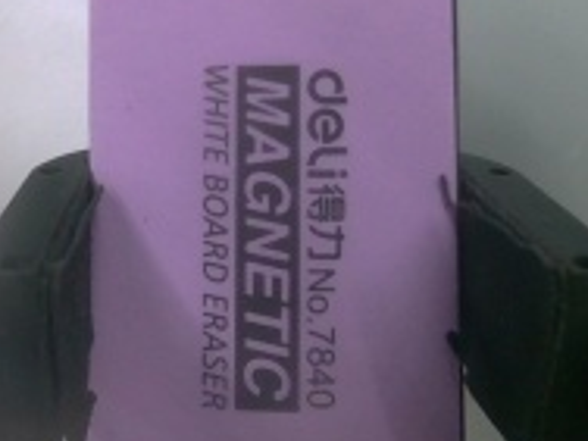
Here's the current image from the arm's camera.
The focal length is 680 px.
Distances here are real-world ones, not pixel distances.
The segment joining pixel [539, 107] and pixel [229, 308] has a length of 93 millimetres.
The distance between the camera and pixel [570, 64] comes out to 147 millimetres.
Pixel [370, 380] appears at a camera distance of 91 millimetres.
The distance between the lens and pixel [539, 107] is 151 millimetres.
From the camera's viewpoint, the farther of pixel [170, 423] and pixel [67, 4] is pixel [67, 4].
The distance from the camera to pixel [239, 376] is 91 millimetres.
